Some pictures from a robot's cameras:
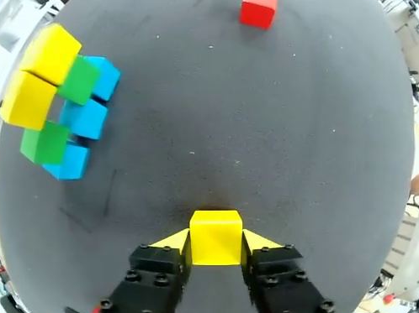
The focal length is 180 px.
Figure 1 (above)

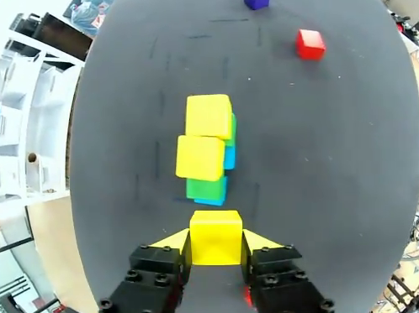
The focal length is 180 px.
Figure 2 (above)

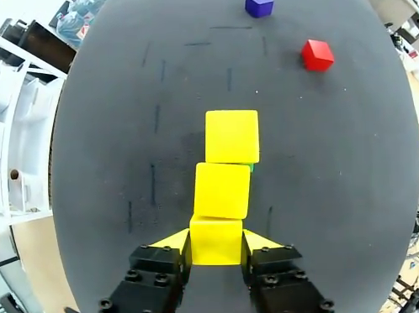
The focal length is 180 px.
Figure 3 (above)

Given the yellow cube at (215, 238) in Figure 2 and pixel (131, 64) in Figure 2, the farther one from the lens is pixel (131, 64) in Figure 2.
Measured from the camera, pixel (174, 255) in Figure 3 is seven centimetres away.
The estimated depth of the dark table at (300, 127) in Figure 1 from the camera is thirteen centimetres.
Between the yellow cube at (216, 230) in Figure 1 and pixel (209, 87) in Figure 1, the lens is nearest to the yellow cube at (216, 230) in Figure 1.
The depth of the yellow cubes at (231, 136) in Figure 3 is ten centimetres.
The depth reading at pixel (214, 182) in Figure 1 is thirteen centimetres.
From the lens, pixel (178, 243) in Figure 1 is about eight centimetres away.
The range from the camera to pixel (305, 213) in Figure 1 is twelve centimetres.
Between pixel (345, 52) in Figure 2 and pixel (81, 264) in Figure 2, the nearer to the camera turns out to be pixel (345, 52) in Figure 2.
